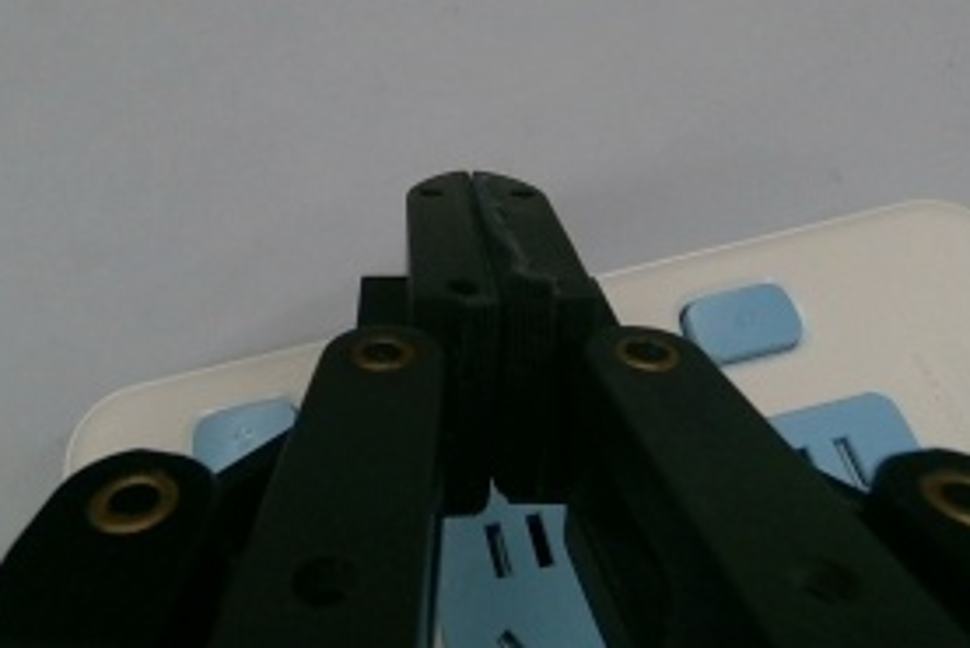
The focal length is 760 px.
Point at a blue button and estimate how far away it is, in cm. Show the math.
Pixel: (744, 320)
Edges: (733, 287), (748, 359)
Size in the image = √((748 - 733)² + (359 - 287)²) = 74 px
Physical size ≈ 1.2 cm
Distance = focal length · physical size / size in the image = 760 · 1.2 / 74 = 12.3 cm
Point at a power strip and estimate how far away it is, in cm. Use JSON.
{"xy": [901, 285], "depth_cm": 12.6}
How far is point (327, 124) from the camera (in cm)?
19.7
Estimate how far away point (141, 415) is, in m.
0.130
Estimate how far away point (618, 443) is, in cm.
6.6
